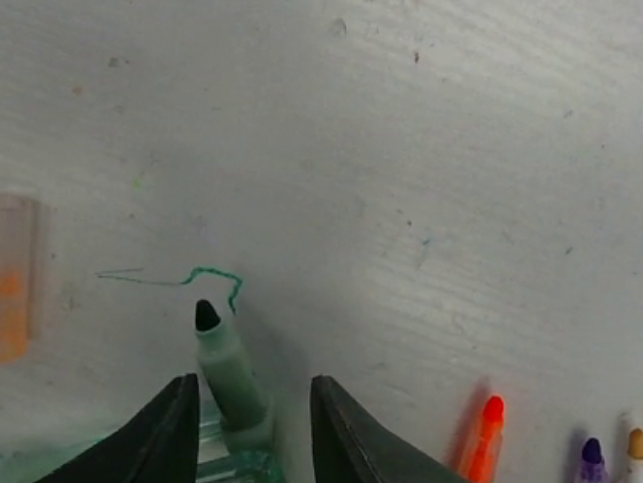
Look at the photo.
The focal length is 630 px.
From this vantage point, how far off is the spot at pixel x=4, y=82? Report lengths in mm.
roughly 132 mm
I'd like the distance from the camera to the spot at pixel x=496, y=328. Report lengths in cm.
roughly 16 cm
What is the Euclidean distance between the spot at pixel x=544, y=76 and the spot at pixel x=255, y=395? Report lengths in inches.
roughly 4 in
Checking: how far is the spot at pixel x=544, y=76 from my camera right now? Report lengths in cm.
roughly 14 cm
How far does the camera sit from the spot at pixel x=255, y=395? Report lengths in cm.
roughly 15 cm
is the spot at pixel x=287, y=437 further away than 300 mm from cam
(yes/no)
no
